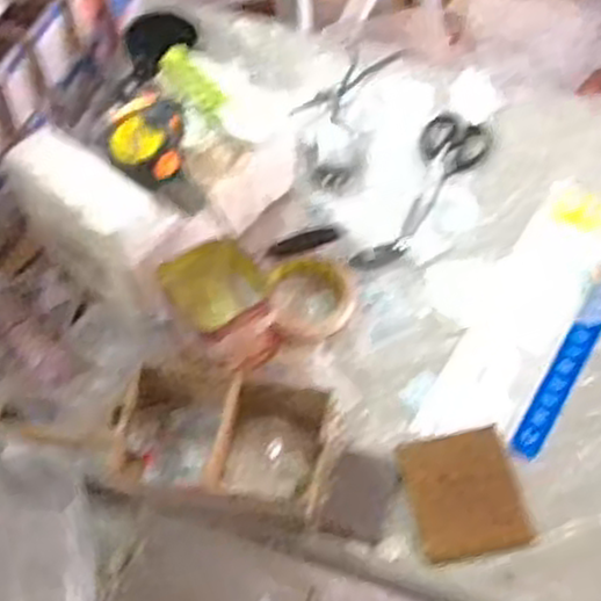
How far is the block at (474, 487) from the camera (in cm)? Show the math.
Edges: (447, 435), (482, 558)
Actual size ≈ 11.3 cm
Size in pixels = √((482 − 447)² + (558 − 435)²) = 128 px
Focal length ≈ 870 px
Depth = focal length × actual size / size in pixels = 870 × 11.3 / 128 = 76.8 cm
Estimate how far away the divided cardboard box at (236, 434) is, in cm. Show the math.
Edges: (112, 430), (327, 464)
Actual size ≈ 19.1 cm
Size in pixels = √((327 − 112)² + (464 − 430)²) = 218 px
Depth = focal length × actual size / size in pixels = 870 × 19.1 / 218 = 76.2 cm
